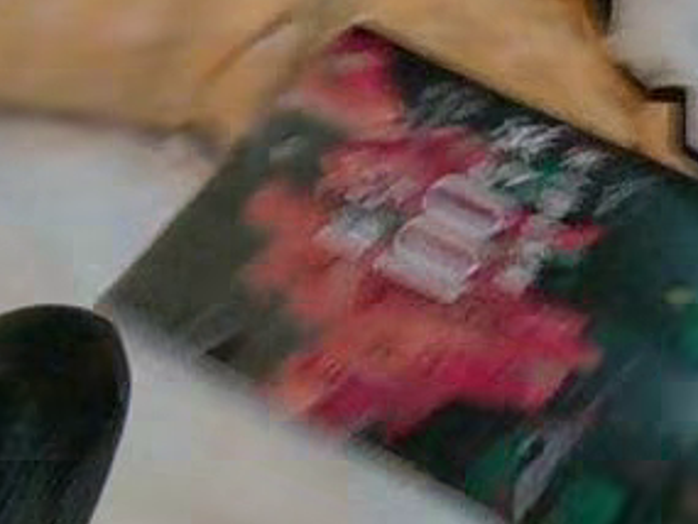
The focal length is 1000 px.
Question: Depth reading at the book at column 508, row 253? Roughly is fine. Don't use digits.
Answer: Twenty-eight centimetres.

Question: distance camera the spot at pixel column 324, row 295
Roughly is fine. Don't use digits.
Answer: Twenty-six centimetres.

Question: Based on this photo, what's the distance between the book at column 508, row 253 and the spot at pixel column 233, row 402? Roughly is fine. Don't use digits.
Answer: Nine centimetres.

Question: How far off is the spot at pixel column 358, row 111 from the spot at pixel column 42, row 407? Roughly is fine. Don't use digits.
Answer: Twenty-three centimetres.

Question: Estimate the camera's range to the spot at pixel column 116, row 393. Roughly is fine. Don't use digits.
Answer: Ten centimetres.

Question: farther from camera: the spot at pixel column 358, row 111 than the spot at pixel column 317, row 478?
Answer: Yes.

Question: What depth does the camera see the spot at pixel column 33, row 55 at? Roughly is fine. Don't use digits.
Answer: Thirty centimetres.

